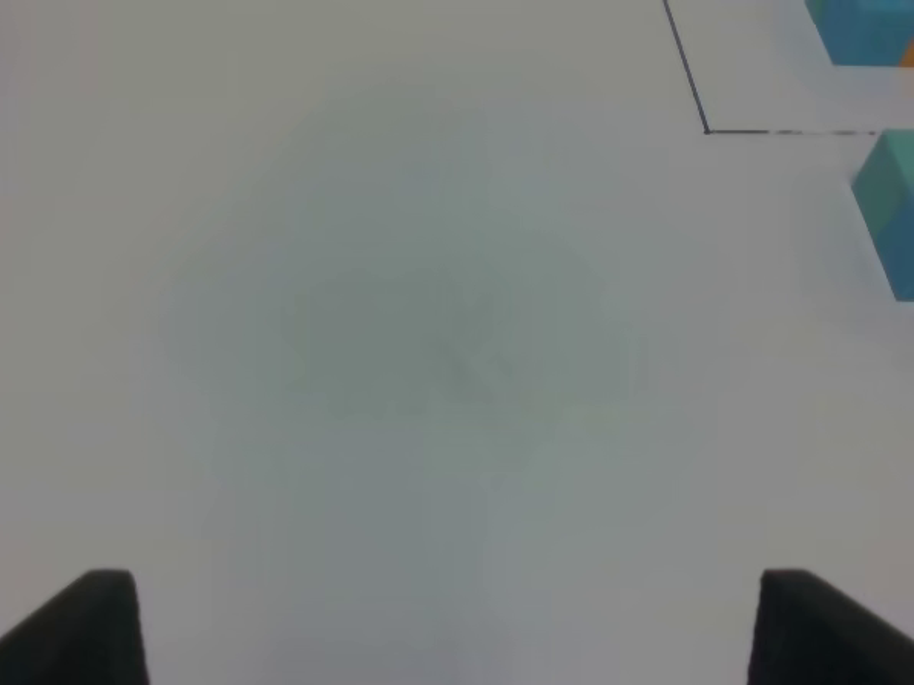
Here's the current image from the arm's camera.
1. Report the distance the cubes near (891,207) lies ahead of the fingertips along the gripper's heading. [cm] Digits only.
36.7
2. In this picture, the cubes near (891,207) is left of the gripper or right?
right
